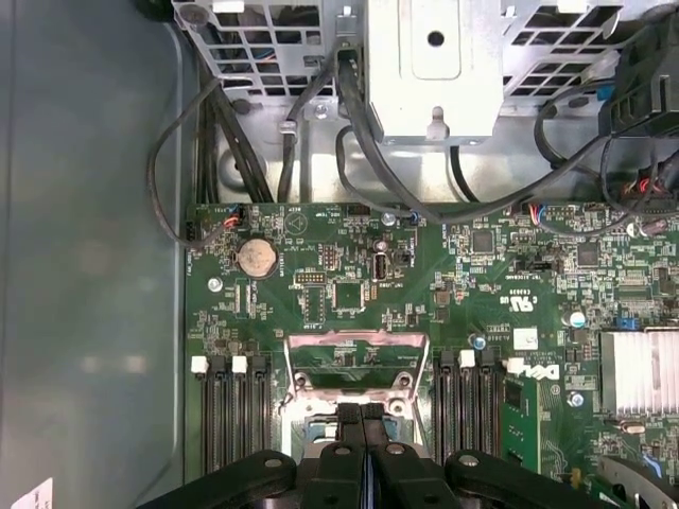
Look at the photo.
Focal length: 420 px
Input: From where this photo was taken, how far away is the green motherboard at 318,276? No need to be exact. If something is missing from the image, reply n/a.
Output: The green motherboard at 318,276 sits about 23 centimetres away.
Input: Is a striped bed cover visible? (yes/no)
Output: no
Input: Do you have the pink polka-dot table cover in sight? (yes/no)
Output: no
